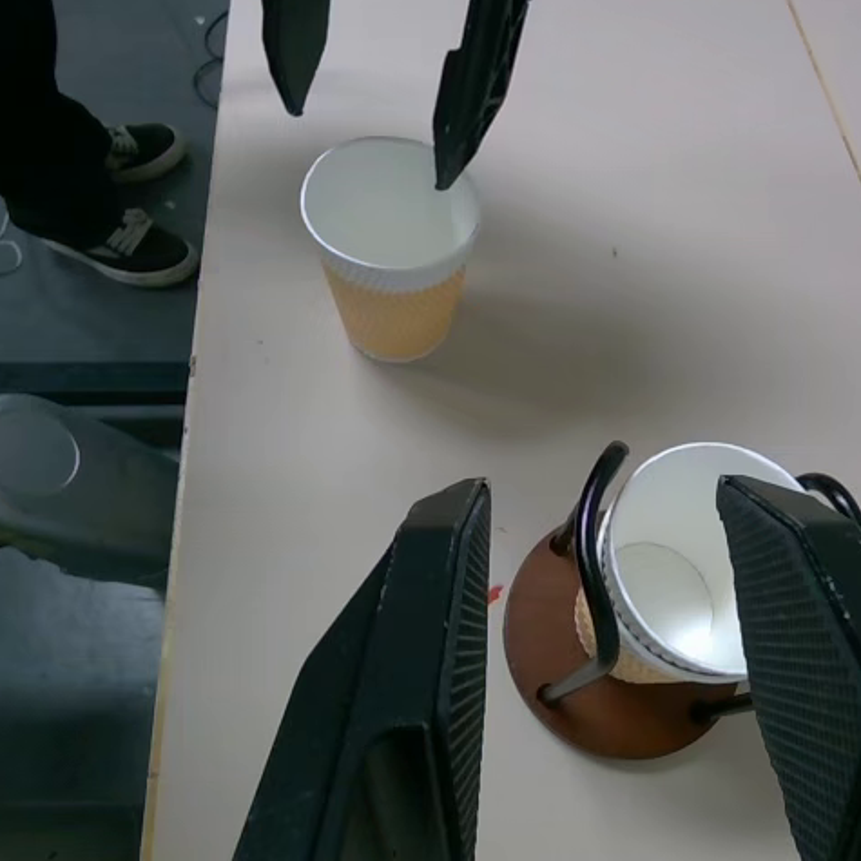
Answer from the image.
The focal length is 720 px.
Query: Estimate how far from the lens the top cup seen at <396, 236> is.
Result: Roughly 13.7 inches from the viewpoint.
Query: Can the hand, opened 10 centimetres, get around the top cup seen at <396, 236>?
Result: yes
